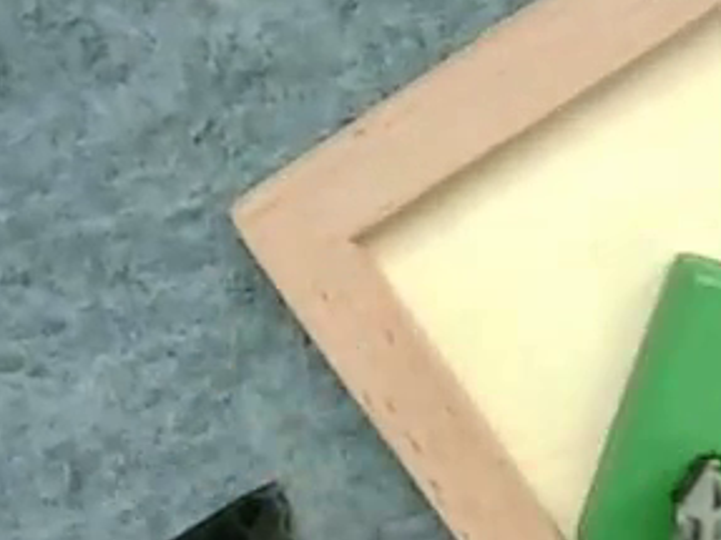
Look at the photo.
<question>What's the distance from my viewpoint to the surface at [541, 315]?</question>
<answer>5.1 inches</answer>
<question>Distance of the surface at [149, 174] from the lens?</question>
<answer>5.0 inches</answer>
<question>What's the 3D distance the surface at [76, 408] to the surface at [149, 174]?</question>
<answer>1.2 inches</answer>
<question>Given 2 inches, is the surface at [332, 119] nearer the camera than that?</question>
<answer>no</answer>
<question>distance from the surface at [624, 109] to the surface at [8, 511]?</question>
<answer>3.4 inches</answer>
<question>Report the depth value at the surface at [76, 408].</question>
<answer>5.3 inches</answer>
